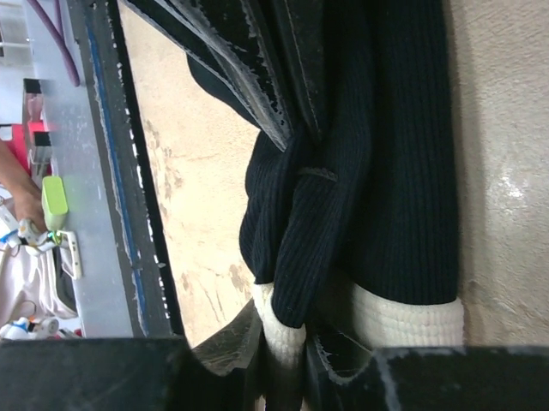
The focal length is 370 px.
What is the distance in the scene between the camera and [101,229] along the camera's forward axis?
449mm

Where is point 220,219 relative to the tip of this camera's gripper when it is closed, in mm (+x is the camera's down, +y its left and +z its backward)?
(-30, 34, -66)

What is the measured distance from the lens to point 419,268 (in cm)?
9.2

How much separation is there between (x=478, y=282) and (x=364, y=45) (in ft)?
0.23

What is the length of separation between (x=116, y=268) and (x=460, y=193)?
39.4 centimetres

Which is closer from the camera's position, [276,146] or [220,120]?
[276,146]

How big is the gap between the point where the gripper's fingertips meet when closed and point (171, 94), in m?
0.16

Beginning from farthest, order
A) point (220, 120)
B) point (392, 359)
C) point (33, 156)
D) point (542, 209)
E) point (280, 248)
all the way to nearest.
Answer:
point (33, 156) > point (220, 120) > point (280, 248) > point (542, 209) > point (392, 359)

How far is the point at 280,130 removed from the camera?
0.10 metres

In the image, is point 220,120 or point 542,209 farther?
point 220,120

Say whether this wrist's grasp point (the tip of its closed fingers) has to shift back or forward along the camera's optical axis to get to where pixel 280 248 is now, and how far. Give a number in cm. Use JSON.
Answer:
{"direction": "back", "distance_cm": 4.1}

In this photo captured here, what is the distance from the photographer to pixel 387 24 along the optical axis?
9.7 cm

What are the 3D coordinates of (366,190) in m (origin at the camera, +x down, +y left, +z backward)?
(-0.004, -0.026, -0.104)

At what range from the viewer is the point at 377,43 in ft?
0.33

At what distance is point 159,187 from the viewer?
0.947 feet

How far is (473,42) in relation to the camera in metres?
0.09

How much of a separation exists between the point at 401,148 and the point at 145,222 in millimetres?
268

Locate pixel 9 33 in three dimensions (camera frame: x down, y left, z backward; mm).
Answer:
(-1024, 1575, -2265)

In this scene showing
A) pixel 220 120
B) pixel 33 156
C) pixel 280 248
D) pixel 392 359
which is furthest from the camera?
pixel 33 156

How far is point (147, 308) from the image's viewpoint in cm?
34.5

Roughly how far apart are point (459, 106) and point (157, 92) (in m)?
0.22

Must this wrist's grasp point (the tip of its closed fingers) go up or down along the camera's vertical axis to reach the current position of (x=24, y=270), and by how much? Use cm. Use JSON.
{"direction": "down", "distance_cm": 13.2}

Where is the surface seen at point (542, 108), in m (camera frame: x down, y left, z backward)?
(-0.021, -0.058, -0.078)

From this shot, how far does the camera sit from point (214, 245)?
0.22 m

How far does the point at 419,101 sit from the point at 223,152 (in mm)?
122

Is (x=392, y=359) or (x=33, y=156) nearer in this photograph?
(x=392, y=359)

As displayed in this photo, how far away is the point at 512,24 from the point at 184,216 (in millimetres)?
212
